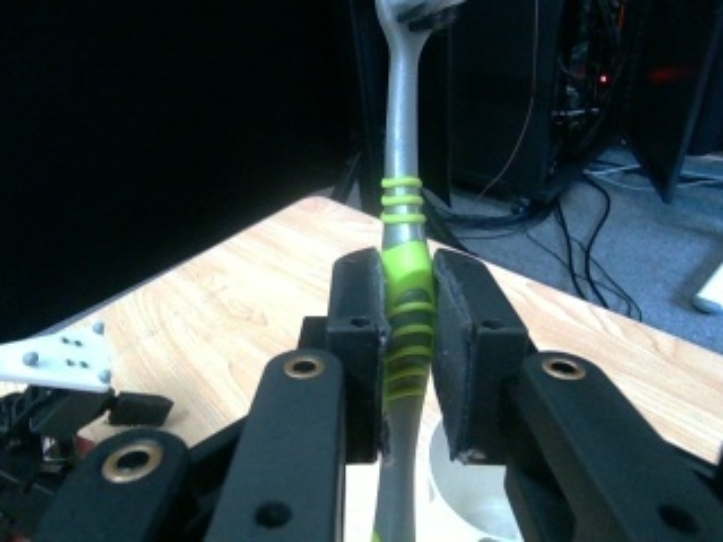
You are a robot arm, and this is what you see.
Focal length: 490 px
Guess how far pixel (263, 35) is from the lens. 108.7 centimeters
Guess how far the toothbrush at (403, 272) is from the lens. 9.8 centimeters
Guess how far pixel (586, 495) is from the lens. 5.4 centimeters
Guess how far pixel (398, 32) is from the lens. 10.6 centimeters
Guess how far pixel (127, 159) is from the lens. 94.6 centimeters
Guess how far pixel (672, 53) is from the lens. 149.3 centimeters
